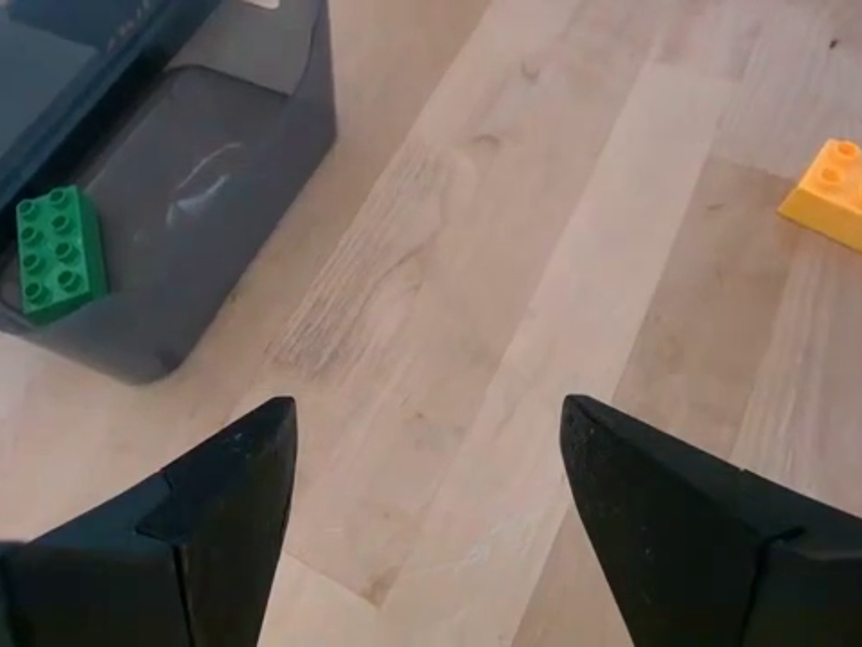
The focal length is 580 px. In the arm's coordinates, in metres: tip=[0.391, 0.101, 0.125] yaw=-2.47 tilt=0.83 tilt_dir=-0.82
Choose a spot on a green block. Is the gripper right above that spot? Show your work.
Green block: pixel (60, 252)
Where the gripper would land: (430, 530)
Gap right in the image: about -0.162 m
Gap up in the image: about 0.119 m
Image right, in the arm's axes = (cos(yaw), sin(yaw)) = (cos(-2.47), sin(-2.47)) = (-0.783, -0.622)
Image up, in the arm's axes = (-sin(yaw), cos(yaw)) = (0.622, -0.783)
Move = gap right * image right + gap up * image up = -0.162 * (-0.783, -0.622) + 0.119 * (0.622, -0.783) = (0.201, 0.008) m
Target = tip + move = (0.391, 0.101) + (0.201, 0.008) = (0.592, 0.109) m
Distance to move = sqrt(0.201^2 + 0.008^2) = 0.201 m
Lined up (within 0.02 m)? 0.201 >= 0.02, so no
